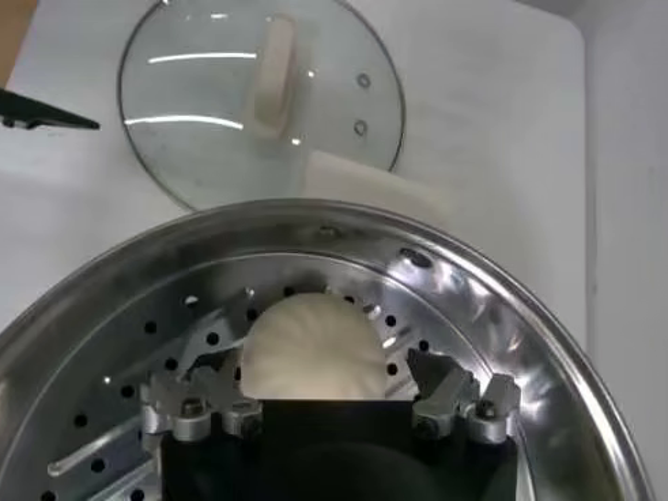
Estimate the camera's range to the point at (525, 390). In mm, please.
239 mm
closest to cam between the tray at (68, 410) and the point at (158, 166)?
the tray at (68, 410)
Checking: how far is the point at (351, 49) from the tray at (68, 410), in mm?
422 mm
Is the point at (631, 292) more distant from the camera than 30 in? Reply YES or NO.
NO
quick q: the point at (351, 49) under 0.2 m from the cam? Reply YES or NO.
NO
